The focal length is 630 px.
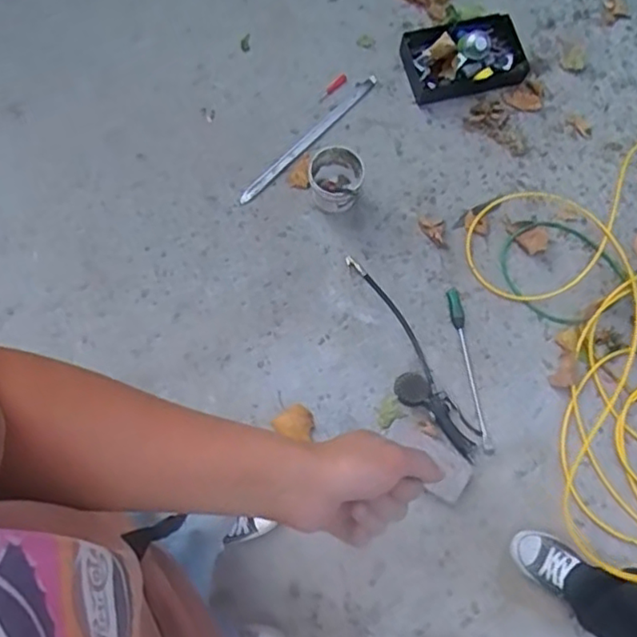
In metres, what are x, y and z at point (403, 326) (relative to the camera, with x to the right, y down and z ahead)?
(0.191, 0.019, 1.417)

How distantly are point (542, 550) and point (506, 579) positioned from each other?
0.321ft

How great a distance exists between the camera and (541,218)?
4.751 feet

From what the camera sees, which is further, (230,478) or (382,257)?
(382,257)

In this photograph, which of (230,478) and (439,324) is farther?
(439,324)

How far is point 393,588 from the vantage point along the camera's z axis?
1305 mm

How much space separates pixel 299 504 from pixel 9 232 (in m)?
1.19

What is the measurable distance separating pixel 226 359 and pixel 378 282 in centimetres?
38.3

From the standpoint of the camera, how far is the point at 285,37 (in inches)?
57.43

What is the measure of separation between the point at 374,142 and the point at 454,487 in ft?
2.61

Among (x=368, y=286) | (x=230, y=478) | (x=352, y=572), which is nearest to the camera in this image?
(x=230, y=478)

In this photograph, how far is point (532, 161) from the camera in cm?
148.0

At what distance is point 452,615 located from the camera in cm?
129.9

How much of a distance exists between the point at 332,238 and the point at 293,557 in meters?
0.70

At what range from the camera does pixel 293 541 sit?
4.329 ft

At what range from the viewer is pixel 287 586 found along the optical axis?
1.30m

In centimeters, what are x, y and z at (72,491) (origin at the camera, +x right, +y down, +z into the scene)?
(-14.2, 10.0, 36.3)

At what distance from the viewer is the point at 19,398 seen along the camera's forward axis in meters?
0.34

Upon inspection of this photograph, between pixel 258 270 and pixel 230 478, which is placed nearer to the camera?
pixel 230 478

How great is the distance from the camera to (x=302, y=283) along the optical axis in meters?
1.43

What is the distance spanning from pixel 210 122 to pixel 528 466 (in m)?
1.05

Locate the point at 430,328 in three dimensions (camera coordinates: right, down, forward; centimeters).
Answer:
(24.9, 2.2, 141.2)

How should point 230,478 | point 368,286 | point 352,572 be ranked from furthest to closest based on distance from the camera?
point 368,286, point 352,572, point 230,478
